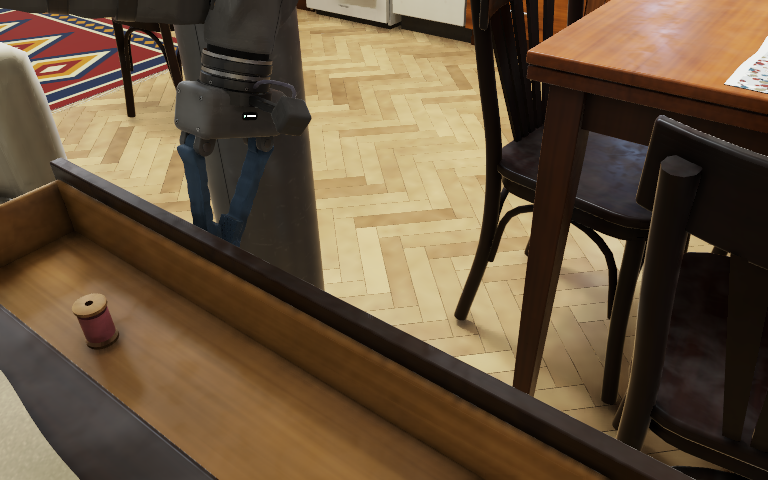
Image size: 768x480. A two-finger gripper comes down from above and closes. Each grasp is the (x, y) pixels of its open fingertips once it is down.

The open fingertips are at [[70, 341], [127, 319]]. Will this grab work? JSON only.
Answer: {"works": true}

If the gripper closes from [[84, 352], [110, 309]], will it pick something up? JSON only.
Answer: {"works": true}

